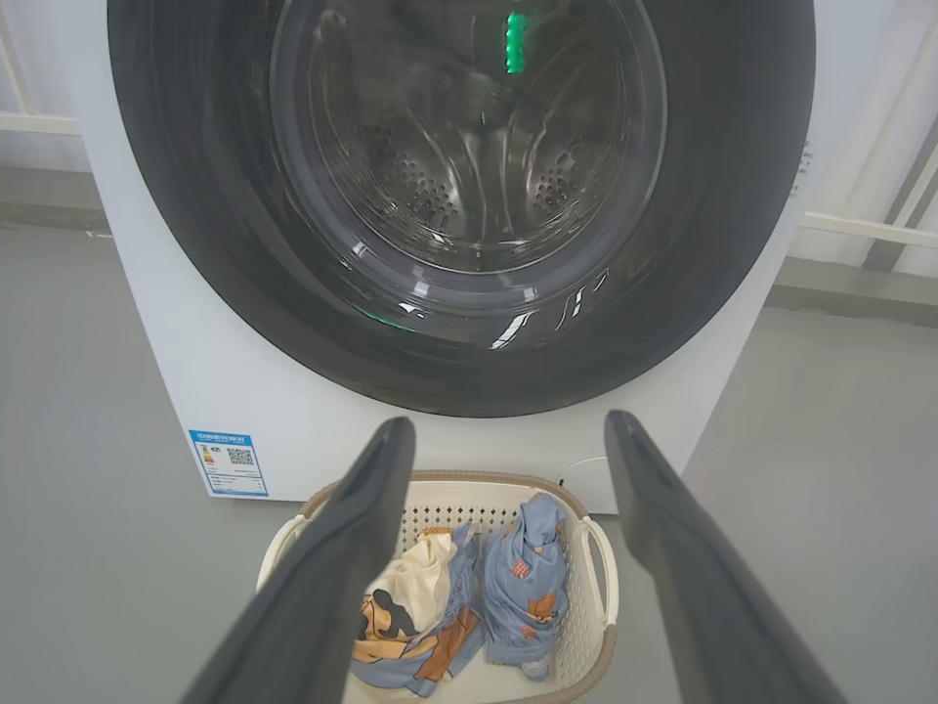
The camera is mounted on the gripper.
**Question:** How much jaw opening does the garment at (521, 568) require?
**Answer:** Roughly 8.2 cm.

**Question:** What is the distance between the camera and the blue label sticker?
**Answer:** Close to 52.8 cm.

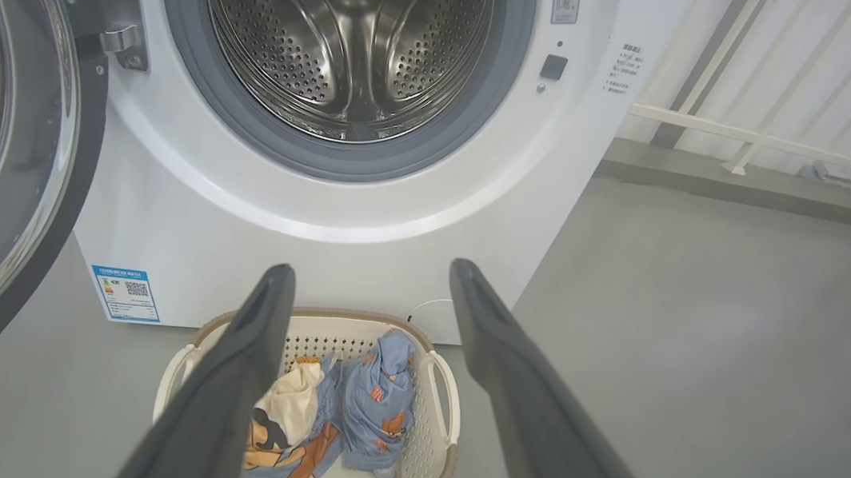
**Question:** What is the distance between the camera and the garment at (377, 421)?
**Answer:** Close to 43.5 cm.

